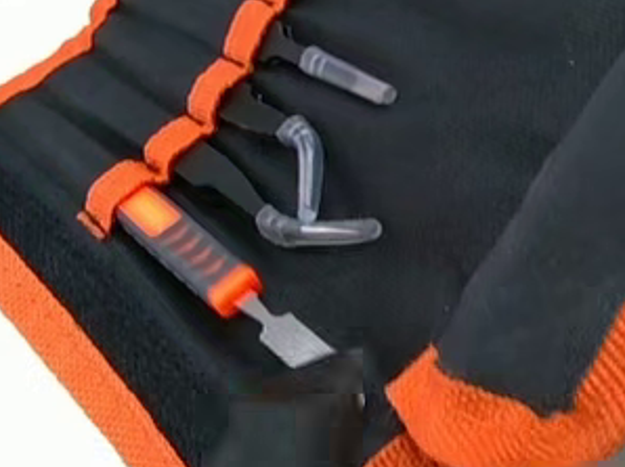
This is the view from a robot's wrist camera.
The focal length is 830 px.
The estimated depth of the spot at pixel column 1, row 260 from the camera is 18.1 cm.
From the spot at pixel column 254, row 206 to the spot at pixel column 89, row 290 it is 3.7 cm.
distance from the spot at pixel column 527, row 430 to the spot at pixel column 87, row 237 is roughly 11.1 cm
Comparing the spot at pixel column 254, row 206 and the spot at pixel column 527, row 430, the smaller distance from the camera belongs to the spot at pixel column 527, row 430.
